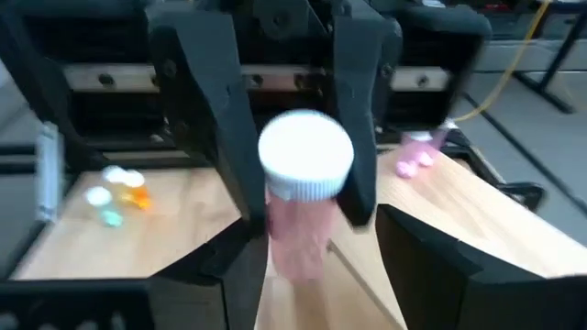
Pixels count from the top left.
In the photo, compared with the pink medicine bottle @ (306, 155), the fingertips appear lower.
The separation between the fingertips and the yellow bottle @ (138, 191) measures 430 mm.
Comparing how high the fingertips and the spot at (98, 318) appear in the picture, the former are higher.
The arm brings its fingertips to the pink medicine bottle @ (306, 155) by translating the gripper 8 mm to the left, 28 mm up and 14 mm back.
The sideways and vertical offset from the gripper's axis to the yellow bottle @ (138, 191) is 259 mm to the left and 141 mm down.
